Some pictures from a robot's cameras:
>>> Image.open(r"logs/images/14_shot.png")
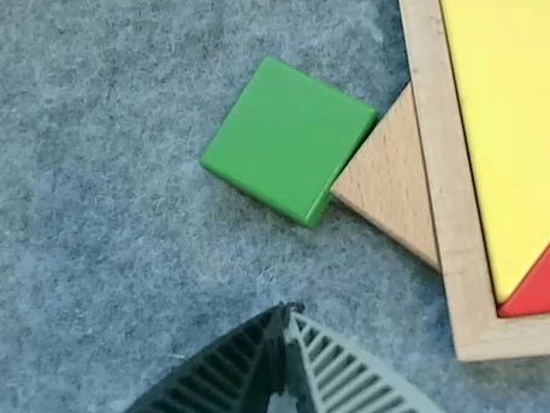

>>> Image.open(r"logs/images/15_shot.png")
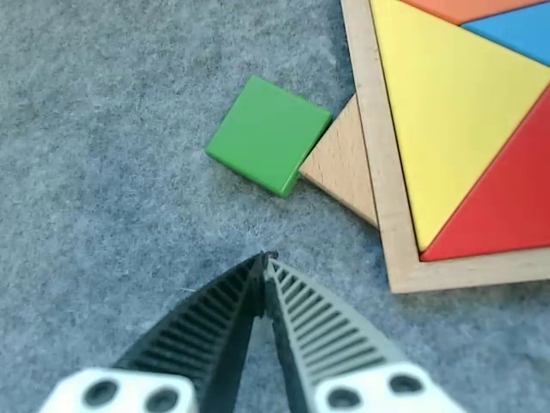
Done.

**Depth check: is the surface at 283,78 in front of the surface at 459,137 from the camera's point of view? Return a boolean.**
False

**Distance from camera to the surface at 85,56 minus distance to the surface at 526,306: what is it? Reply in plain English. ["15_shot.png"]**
Compared with the surface at 526,306, the surface at 85,56 is farther from the lens by 66 millimeters.

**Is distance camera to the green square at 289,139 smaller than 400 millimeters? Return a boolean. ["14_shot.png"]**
True

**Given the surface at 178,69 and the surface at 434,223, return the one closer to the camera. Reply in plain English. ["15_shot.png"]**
Weighing the surface at 178,69 against the surface at 434,223 for camera distance, the nearer is the surface at 434,223.

